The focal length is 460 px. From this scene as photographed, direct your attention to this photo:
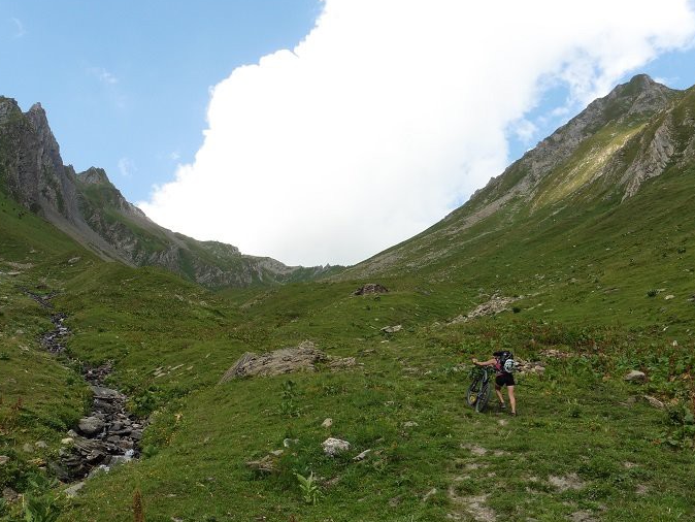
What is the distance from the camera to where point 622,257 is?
70.6 m

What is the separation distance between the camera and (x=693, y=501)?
42.4ft

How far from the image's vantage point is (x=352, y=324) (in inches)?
2084

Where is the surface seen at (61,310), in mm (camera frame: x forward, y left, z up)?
(60313, 39084, -6757)

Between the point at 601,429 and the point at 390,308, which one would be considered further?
the point at 390,308

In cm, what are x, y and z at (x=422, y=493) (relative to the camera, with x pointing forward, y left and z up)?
(1509, -243, -767)

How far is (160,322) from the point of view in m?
56.8

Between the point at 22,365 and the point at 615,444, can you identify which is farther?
the point at 22,365

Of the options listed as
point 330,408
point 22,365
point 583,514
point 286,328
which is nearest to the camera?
point 583,514

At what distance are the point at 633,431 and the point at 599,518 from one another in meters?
7.34

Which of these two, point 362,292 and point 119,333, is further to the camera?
point 362,292

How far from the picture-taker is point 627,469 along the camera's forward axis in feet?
49.6

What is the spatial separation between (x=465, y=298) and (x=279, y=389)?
178 ft

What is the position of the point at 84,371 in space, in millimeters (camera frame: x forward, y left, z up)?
(37924, 22619, -9552)

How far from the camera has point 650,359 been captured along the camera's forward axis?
91.2ft

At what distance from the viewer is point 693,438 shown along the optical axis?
17.2 metres

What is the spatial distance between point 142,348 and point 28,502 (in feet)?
109

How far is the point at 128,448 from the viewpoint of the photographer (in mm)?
24380

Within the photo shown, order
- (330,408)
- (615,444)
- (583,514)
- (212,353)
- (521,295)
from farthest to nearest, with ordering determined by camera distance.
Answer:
(521,295), (212,353), (330,408), (615,444), (583,514)

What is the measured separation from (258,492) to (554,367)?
2000 cm

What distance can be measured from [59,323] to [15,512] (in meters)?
45.1

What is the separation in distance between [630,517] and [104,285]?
252ft

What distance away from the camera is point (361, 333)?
164 ft
